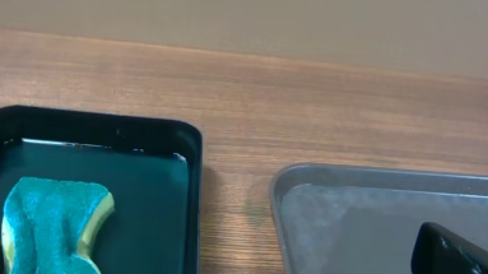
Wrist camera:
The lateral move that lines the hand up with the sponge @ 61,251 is three inches to the left.
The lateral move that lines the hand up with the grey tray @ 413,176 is eight inches to the right.
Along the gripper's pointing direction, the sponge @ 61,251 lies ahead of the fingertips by four inches.
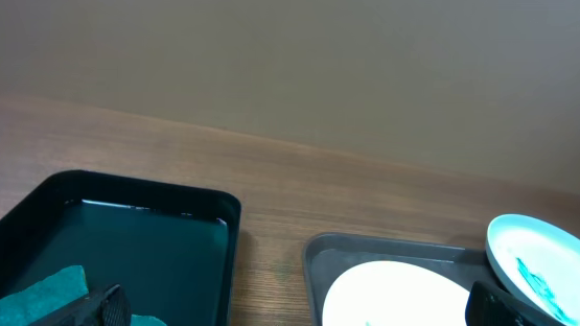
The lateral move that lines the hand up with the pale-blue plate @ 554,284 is twelve inches to the right.
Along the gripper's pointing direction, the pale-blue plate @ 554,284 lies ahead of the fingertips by nine inches.
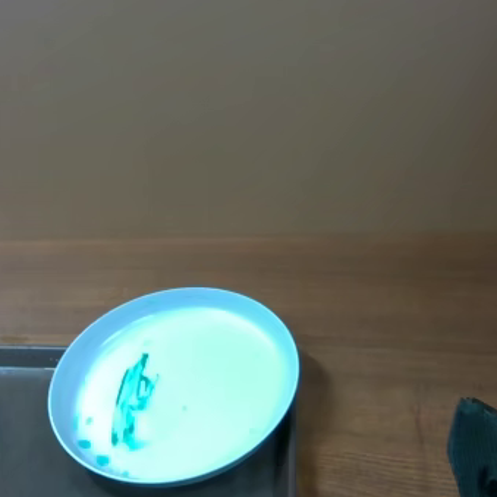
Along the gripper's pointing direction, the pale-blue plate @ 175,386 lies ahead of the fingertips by eight inches.
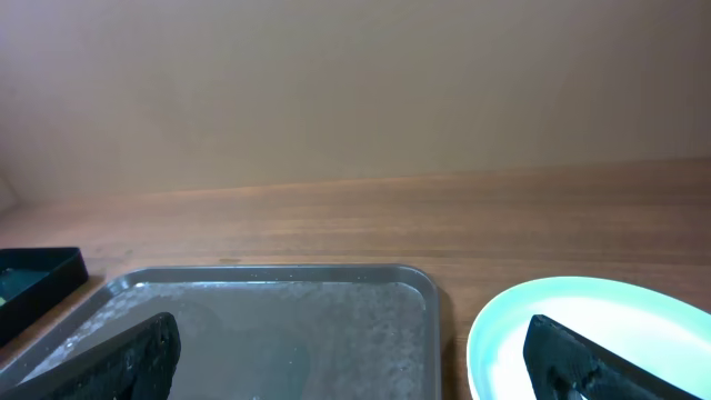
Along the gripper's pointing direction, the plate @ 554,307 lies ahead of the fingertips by six inches.
